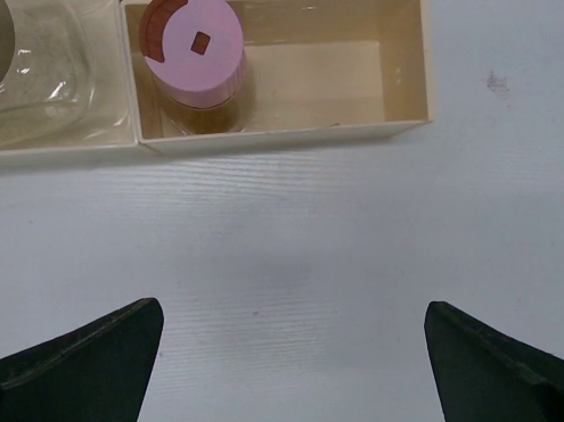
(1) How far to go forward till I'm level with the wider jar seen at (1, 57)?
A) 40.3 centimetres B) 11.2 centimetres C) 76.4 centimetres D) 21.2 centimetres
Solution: B)
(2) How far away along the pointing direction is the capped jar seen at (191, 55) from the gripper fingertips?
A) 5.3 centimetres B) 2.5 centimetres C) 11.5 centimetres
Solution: C)
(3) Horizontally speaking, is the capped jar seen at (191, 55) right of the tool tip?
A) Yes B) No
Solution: B)
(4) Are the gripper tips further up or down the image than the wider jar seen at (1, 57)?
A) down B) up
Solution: A)
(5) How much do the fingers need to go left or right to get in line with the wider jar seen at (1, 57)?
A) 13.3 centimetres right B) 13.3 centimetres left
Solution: B)
